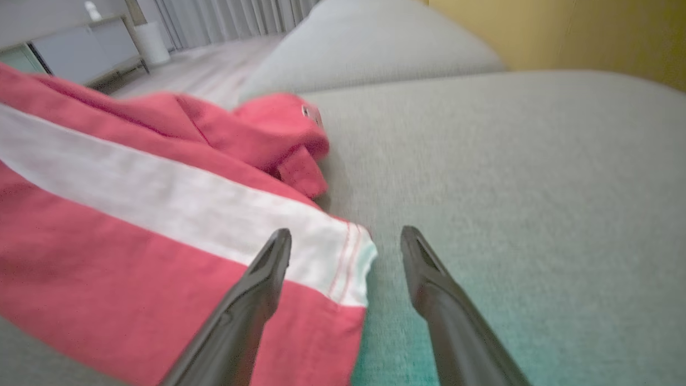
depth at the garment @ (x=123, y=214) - 13cm
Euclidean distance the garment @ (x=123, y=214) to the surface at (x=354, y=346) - 13cm
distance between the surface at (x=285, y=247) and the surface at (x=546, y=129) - 24cm
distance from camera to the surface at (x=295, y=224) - 13cm
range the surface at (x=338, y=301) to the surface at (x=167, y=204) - 10cm
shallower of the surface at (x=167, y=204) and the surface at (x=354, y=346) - The surface at (x=354, y=346)
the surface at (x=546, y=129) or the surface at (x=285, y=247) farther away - The surface at (x=546, y=129)
